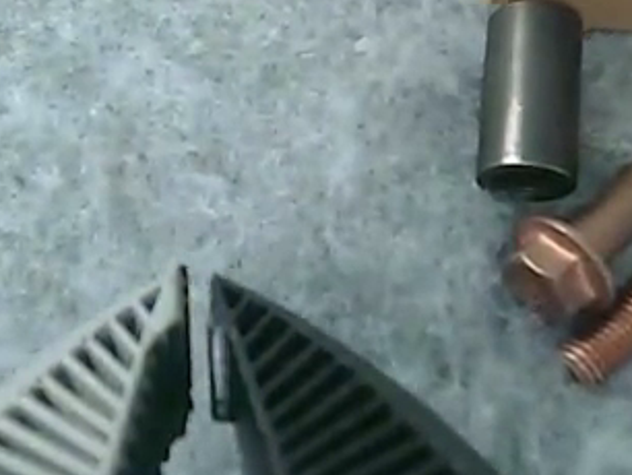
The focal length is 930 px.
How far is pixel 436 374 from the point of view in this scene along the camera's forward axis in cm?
15.8

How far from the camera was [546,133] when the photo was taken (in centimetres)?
16.1

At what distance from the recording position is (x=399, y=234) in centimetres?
16.4

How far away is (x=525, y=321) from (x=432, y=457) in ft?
0.23

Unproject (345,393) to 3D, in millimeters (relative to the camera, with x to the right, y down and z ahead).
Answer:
(3, 18, 107)

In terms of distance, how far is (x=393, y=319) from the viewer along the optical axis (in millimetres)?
160

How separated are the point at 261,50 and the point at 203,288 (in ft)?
0.15

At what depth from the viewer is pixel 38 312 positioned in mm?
155

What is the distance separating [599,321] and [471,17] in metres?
0.06

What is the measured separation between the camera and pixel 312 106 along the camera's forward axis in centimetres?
17.0

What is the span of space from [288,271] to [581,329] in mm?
51

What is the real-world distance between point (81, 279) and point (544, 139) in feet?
0.27

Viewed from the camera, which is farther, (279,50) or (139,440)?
(279,50)

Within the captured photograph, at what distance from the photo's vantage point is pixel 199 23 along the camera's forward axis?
17.3 centimetres

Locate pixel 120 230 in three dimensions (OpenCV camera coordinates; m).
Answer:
(-0.034, -0.001, 0.161)

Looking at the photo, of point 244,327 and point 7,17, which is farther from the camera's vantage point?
point 7,17

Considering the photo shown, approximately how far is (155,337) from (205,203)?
0.05 meters

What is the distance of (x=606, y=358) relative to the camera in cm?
15.8

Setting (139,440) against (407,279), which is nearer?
(139,440)

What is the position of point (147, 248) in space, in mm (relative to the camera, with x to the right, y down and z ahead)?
(-29, 2, 160)

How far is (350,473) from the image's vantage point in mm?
96
